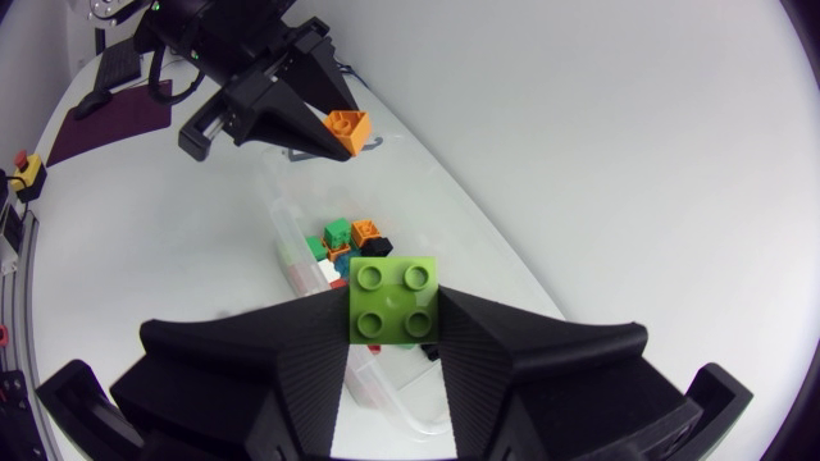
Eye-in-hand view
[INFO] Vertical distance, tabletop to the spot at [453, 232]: 11.7 cm
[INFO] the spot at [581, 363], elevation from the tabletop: 32.7 cm
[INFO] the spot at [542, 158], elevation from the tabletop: 17.9 cm
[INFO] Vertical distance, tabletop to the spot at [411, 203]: 11.9 cm
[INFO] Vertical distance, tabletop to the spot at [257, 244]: 0.0 cm
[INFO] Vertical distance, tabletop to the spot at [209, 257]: 0.0 cm
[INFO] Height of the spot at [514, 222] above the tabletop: 3.5 cm
